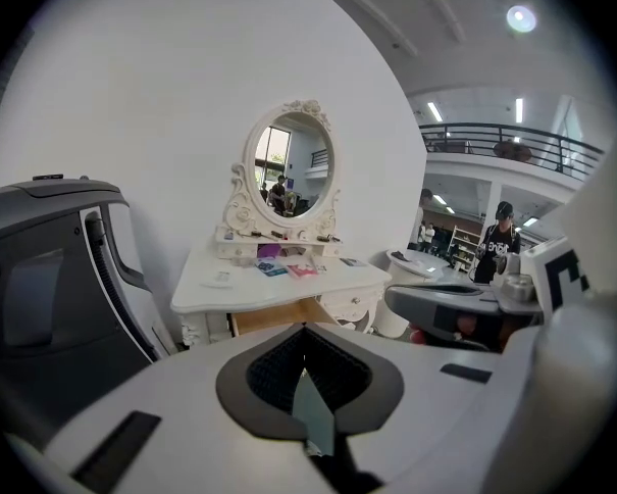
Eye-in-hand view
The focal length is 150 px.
lens-to-point at (x=387, y=201) distance (millimeters)	1259
lens-to-point at (x=181, y=311) distance (millimeters)	292
lens-to-point at (x=190, y=155) distance (millimeters)	489
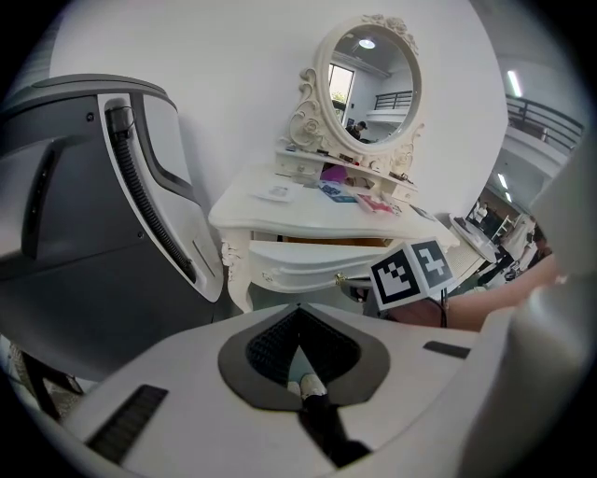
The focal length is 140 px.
lens-to-point at (x=198, y=135) distance (millimeters)	431
lens-to-point at (x=245, y=317) distance (millimeters)	84
lens-to-point at (x=247, y=169) distance (millimeters)	484
